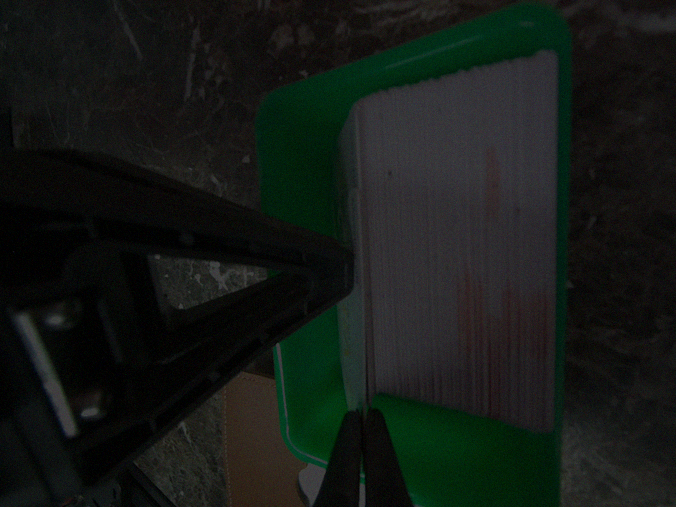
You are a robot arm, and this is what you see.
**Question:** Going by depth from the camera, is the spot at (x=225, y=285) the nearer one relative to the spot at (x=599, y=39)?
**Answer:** No.

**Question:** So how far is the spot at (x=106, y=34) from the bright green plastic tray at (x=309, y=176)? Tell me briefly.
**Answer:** Close to 22.4 cm.

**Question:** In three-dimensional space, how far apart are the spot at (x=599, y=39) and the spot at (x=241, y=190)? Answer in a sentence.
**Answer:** The distance is about 16.6 cm.

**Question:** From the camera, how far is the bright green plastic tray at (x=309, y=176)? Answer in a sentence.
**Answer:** The bright green plastic tray at (x=309, y=176) sits about 12.2 cm away.

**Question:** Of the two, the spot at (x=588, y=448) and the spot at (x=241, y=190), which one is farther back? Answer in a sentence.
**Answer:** I think the spot at (x=241, y=190).

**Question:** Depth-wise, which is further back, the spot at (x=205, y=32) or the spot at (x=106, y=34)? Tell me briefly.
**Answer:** the spot at (x=106, y=34)

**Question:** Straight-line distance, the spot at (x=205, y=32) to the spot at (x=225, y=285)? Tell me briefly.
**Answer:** approx 14.0 cm

